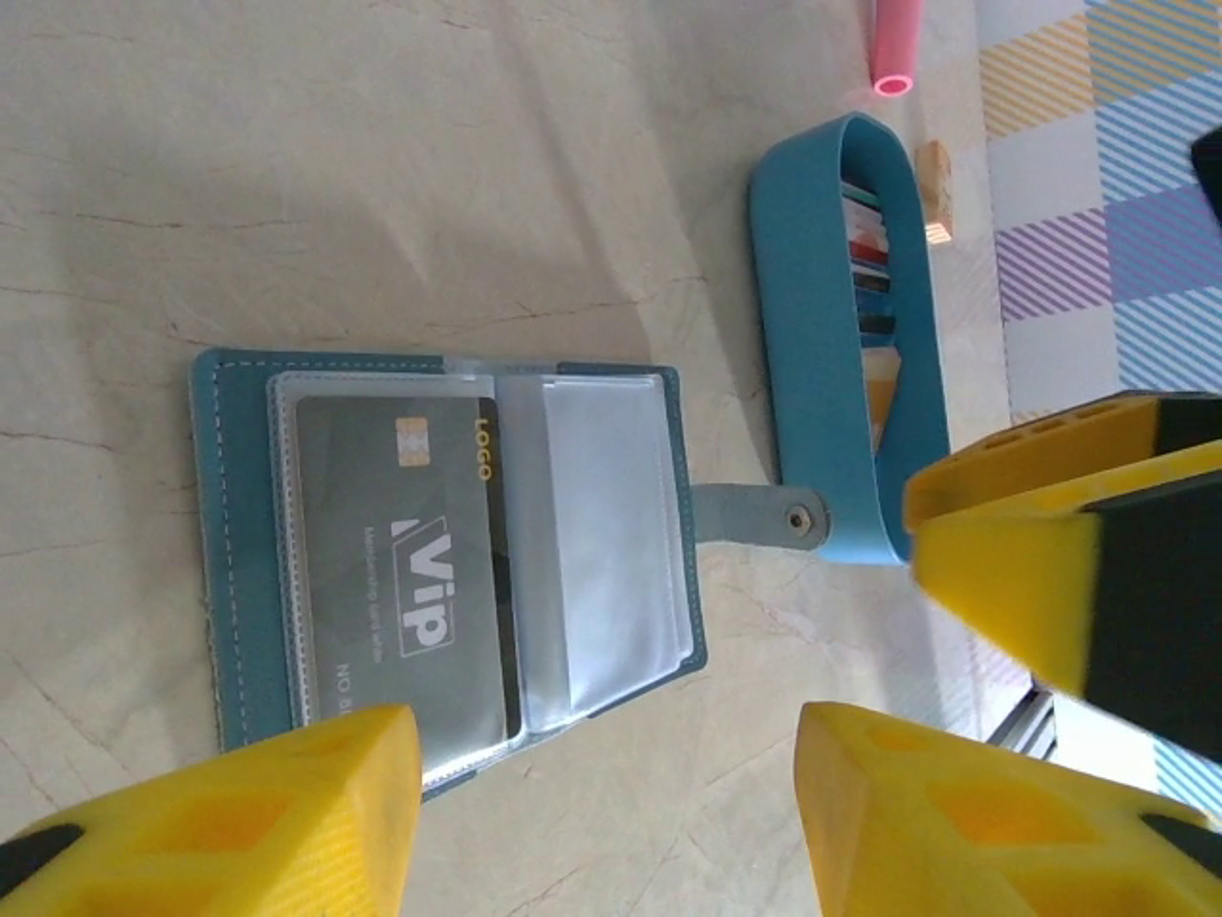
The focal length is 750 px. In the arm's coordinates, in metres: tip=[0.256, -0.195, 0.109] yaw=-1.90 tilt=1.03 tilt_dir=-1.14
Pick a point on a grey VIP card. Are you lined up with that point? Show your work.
Grey VIP card: at (409, 625)
Going straight down, the gripper lands at: (277, 691)
Error right in the picture: about 0.028 m
Error up in the picture: about 0.012 m
Picture right, in the arm's axes = (cos(yaw), sin(yaw)) = (cos(-1.90), sin(-1.90)) = (-0.323, -0.946)
Picture up, in the arm's axes = (-sin(yaw), cos(yaw)) = (0.946, -0.323)
Move = error right * picture right + error up * picture up = 0.028 * (-0.323, -0.946) + 0.012 * (0.946, -0.323) = (0.002, -0.030) m
Goal = tip + move = (0.256, -0.195) + (0.002, -0.030) = (0.258, -0.225) m
Distance to move = sqrt(0.002^2 + (-0.030)^2) = 0.030 m
Lined up (within 0.02 m)? 0.030 >= 0.02, so no
